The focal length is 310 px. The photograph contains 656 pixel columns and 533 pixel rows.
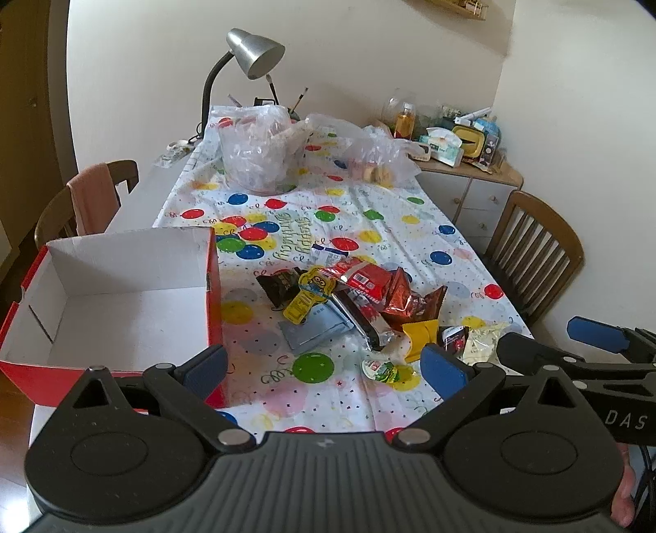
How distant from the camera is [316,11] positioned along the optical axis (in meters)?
0.766

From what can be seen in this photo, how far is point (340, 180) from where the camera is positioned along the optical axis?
0.780 metres

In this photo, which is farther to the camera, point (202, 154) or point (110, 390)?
point (202, 154)

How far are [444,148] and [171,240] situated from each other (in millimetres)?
940

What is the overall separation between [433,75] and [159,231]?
45.93 inches

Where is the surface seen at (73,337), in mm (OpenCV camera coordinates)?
(-352, 90, 316)

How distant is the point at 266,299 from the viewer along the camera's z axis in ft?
1.419

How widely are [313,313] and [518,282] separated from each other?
102.0cm

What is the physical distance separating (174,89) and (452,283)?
1050 mm

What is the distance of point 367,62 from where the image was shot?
92.1 centimetres

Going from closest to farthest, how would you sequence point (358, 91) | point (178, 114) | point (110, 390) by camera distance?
point (110, 390), point (178, 114), point (358, 91)

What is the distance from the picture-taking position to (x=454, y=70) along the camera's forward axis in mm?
981

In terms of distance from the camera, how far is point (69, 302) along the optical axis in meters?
0.352

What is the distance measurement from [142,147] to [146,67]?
0.311 meters

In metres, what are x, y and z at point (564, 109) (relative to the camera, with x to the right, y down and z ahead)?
(0.874, -0.596, 0.739)

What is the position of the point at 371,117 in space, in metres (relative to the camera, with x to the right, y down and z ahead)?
(0.178, -0.597, 1.068)

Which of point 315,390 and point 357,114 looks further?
point 357,114

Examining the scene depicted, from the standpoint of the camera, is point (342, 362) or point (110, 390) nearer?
point (110, 390)

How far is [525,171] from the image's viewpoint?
40.04 inches

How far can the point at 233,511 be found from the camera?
0.038m

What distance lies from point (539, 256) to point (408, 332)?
92.7 centimetres

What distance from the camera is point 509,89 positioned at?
0.986 m

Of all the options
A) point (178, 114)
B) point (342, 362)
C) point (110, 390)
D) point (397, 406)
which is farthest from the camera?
point (178, 114)
